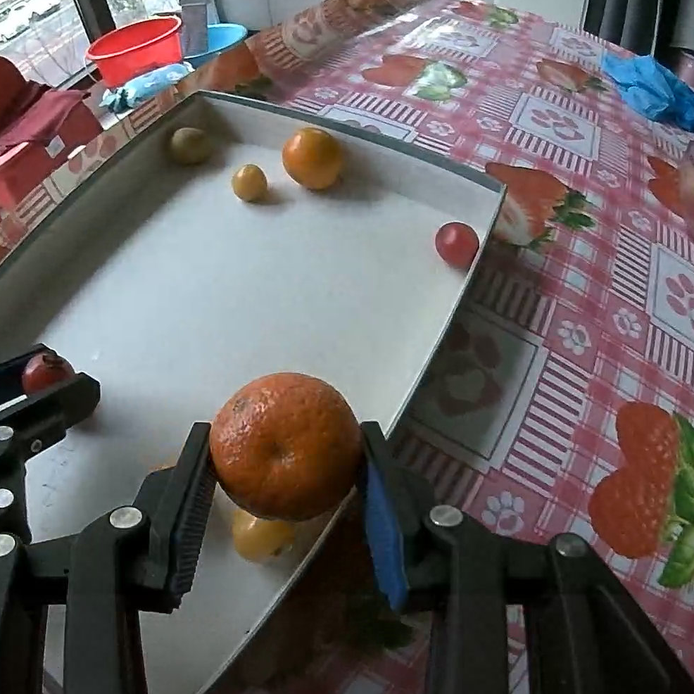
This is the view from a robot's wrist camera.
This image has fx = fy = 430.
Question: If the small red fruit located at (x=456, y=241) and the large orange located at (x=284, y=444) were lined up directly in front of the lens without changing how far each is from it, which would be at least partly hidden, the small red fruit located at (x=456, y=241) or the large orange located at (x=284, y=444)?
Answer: the small red fruit

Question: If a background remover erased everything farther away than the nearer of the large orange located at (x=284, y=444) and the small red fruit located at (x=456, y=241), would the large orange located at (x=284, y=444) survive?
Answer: yes

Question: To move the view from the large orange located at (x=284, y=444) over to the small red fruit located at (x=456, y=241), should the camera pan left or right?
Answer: right

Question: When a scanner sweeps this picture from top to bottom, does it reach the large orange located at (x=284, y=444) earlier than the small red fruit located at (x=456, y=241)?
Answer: no

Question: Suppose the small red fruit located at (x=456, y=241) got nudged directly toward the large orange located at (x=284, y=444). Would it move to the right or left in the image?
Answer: left

